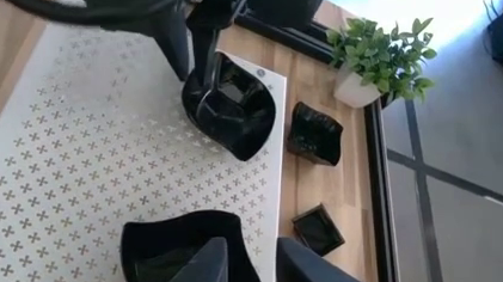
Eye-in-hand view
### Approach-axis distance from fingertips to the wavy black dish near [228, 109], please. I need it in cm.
23.9 cm in the pointing direction.

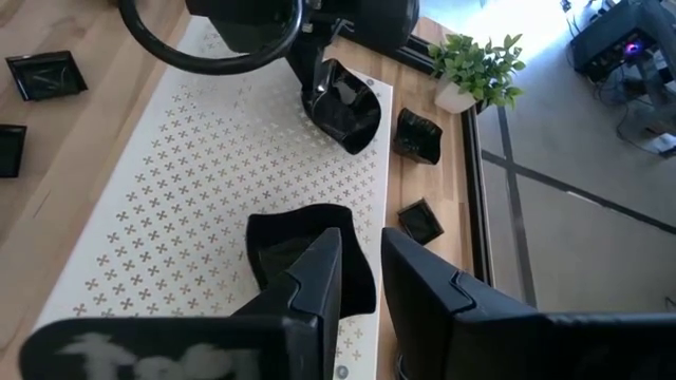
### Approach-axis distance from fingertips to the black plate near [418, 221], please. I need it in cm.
38.0 cm in the pointing direction.

